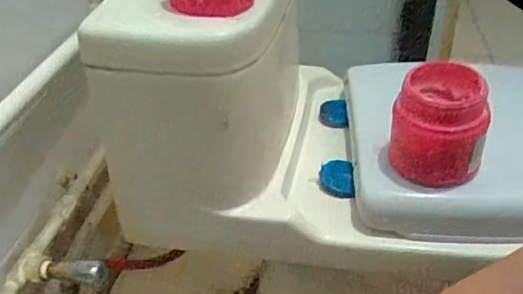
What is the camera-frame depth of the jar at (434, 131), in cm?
59.6
